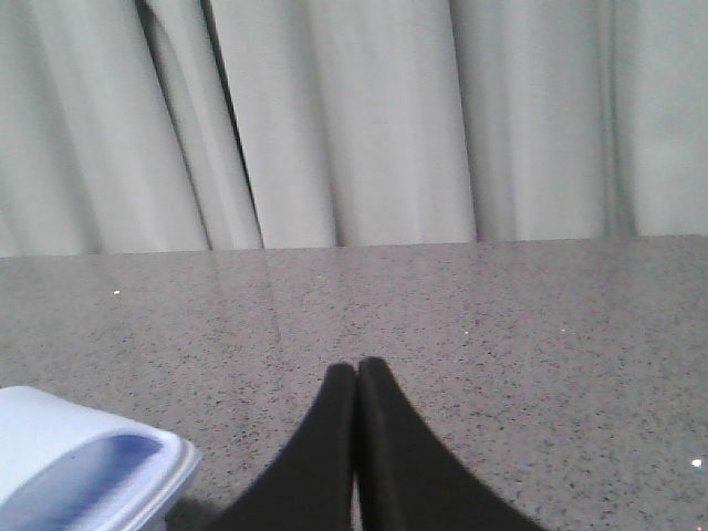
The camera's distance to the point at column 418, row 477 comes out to 7.1 centimetres.
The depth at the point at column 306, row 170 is 64.6 centimetres.
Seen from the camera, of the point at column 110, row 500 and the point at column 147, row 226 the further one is the point at column 147, row 226.
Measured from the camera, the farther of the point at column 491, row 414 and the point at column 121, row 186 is the point at column 121, row 186.
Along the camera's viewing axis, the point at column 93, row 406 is 40.6 centimetres out.
